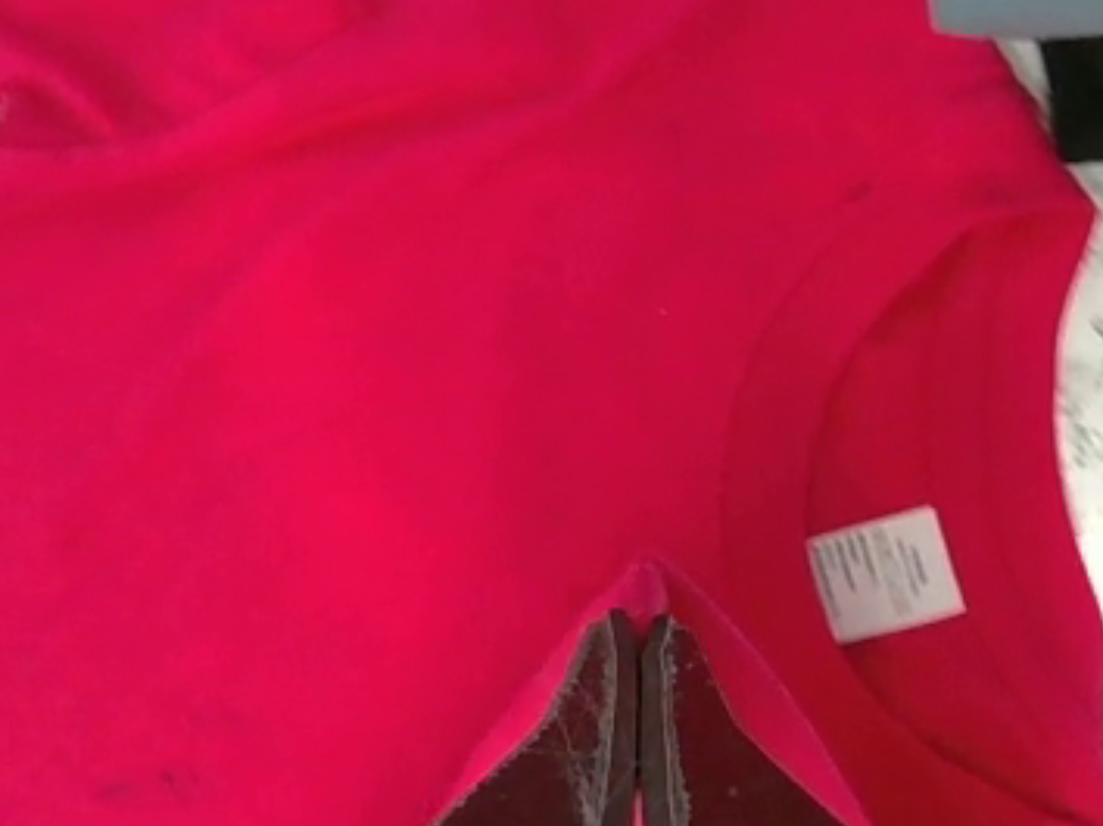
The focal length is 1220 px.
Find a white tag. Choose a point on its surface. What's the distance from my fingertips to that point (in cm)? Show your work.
Where the fingertips would meet: at (642, 656), depth ≈ 14.9 cm
White tag: at (883, 568), depth ≈ 27.7 cm
Ahead = object depth - fingertip depth = 27.7 - 14.9 = 12.8 cm
Right of the fingertips ≈ 5.3 cm
Down from the fingertips ≈ -0.2 cm
Distance = √(ahead² + right² + down²) = √(12.8² + 5.3² + (-0.2)²) = 13.9 cm
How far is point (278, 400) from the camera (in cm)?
30.6
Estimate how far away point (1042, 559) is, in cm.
27.0
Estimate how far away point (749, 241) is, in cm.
27.7
